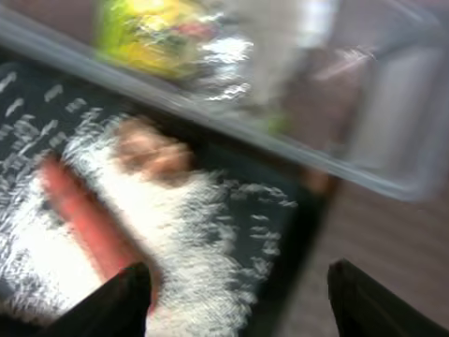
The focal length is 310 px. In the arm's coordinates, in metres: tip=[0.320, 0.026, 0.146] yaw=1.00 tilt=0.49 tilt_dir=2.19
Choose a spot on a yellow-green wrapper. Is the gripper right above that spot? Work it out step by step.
Yellow-green wrapper: pixel (153, 34)
Where the gripper would land: (202, 209)
Offset right in the picture ≈ -0.037 m
Offset up in the picture ≈ 0.128 m
Picture right, in the arm's axes = (cos(yaw), sin(yaw)) = (cos(1.00), sin(1.00)) = (0.540, 0.841)
Picture up, in the arm's axes = (-sin(yaw), cos(yaw)) = (-0.841, 0.540)
Move = offset right · picture right + offset up · picture up = -0.037 · (0.540, 0.841) + 0.128 · (-0.841, 0.540) = (-0.128, 0.038) m
Target = tip + move = (0.320, 0.026) + (-0.128, 0.038) = (0.192, 0.064) m
Length of the move = √((-0.128)² + 0.038²) = 0.134 m
Lined up (within 0.02 m)? 0.134 ≥ 0.02, so no
